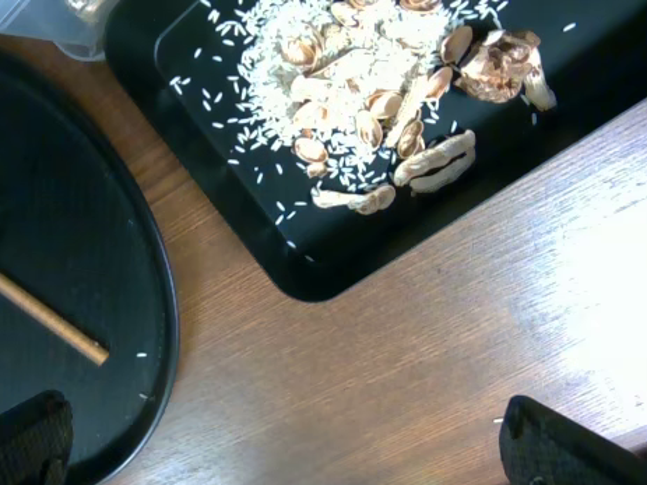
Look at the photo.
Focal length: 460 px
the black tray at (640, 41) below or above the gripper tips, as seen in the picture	Above
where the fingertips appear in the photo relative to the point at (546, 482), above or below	Above
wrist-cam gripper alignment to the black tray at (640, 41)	Right by 18.2 cm / up by 7.3 cm
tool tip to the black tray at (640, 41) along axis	18.4 cm
